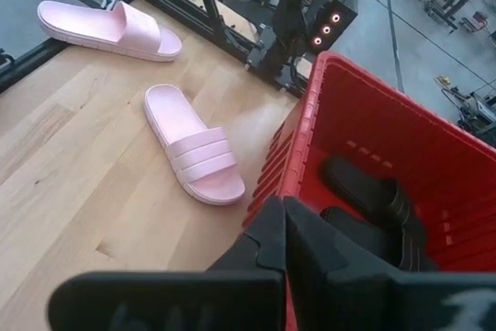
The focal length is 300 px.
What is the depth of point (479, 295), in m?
0.035
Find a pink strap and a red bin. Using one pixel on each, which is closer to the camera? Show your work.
Pink strap: pixel (199, 152), depth ≈ 47.3 cm
Red bin: pixel (353, 119), depth ≈ 60.5 cm
Compare the depths: 47.3 < 60.5
Closer: pink strap
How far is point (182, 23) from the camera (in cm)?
71.2
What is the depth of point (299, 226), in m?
0.080
